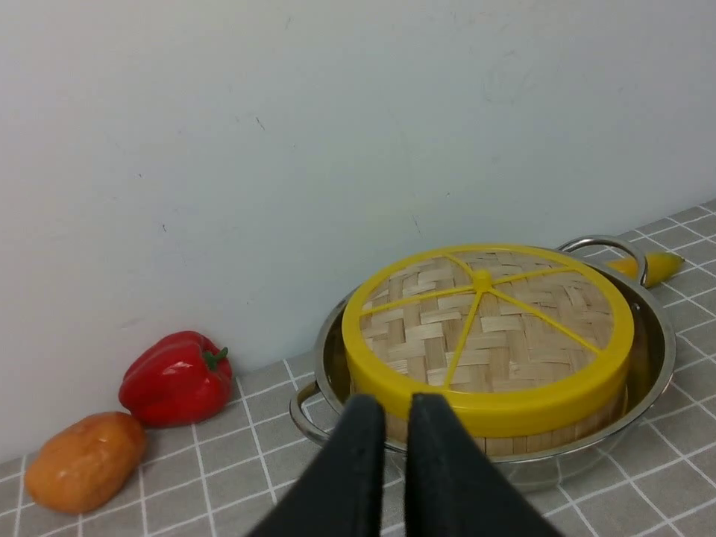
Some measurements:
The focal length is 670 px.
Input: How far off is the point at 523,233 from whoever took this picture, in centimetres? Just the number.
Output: 73.0
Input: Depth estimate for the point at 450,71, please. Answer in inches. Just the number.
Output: 24.4
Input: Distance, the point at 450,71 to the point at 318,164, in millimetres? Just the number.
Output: 149
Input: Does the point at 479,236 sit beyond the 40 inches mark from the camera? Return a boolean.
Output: false
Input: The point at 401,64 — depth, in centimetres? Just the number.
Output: 59.8
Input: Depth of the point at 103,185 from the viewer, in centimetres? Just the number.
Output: 54.1
